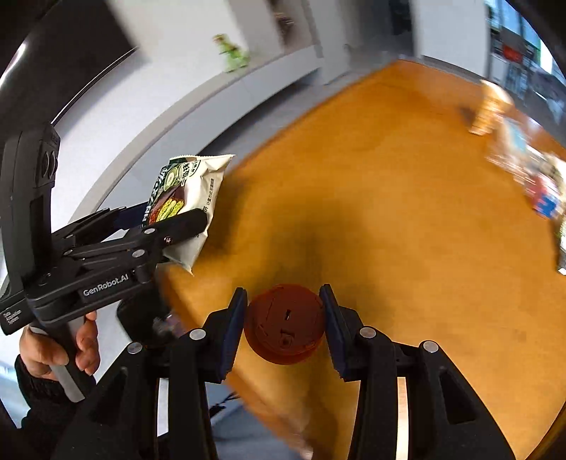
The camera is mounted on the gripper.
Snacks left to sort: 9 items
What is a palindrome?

It is a word or phrase that reads the same forwards and backwards.

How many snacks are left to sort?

9 items

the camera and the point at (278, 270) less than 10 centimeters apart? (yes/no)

no

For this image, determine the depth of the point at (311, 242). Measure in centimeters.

18.6 centimeters, roughly.

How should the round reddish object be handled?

Hold it evenly from both sides with gentle pressure so it doesn't slip.

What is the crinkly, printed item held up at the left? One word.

Bag

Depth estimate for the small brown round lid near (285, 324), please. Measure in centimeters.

I'd say 9.3 centimeters.

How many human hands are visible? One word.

One

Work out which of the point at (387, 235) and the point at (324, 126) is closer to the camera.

It looks like the point at (387, 235) is nearer.

